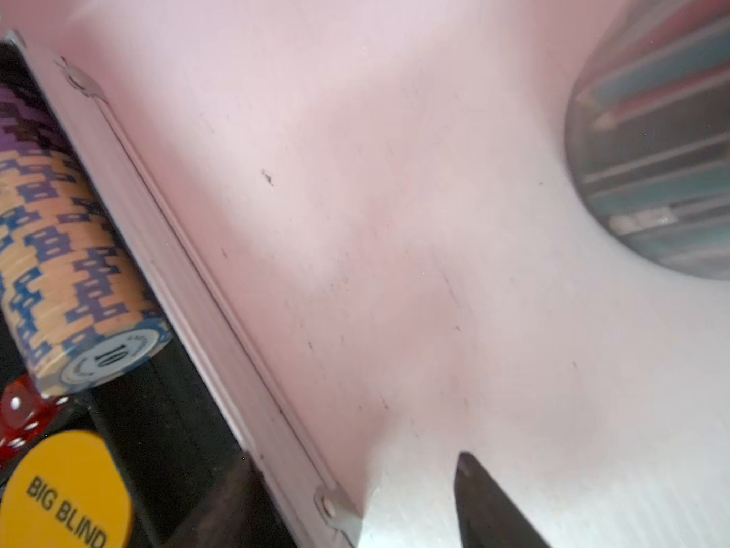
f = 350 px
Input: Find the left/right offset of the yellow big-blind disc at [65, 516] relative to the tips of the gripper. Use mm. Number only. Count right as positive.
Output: -101
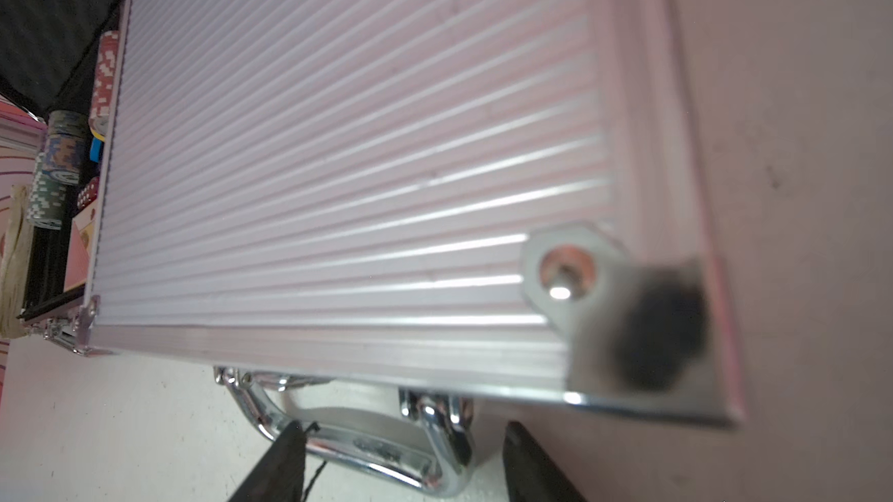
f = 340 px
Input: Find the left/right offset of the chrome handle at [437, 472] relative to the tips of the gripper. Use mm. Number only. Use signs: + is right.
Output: +10
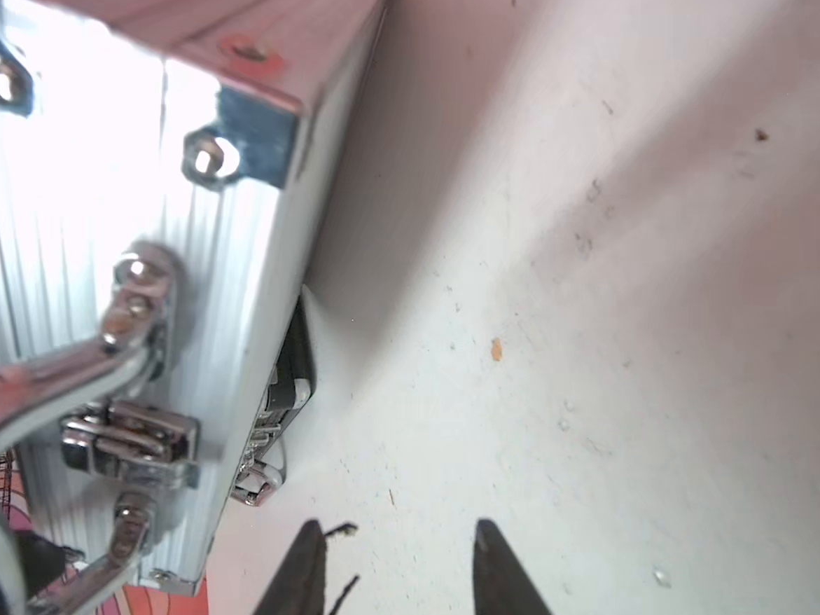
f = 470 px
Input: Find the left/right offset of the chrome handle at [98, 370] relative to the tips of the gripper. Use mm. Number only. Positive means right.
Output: -58
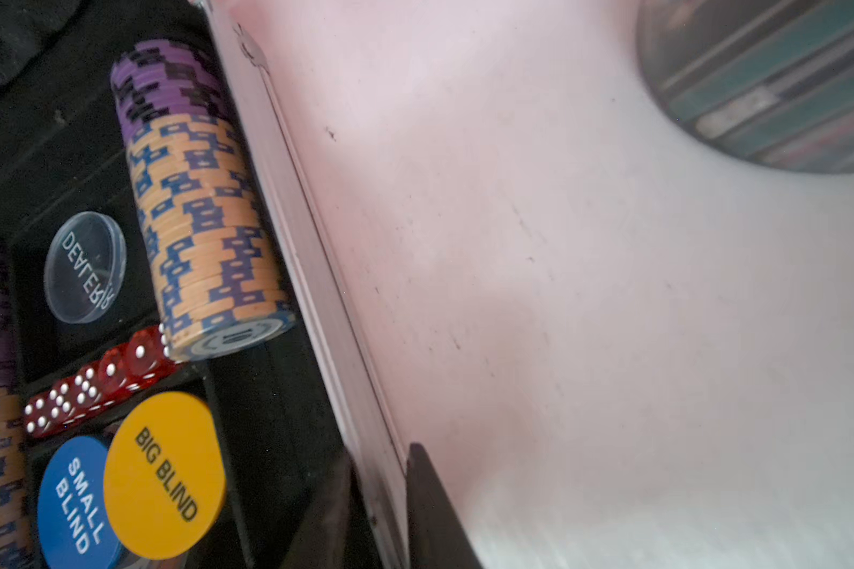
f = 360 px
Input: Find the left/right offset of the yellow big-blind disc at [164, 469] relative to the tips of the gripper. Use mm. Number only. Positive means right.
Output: -73
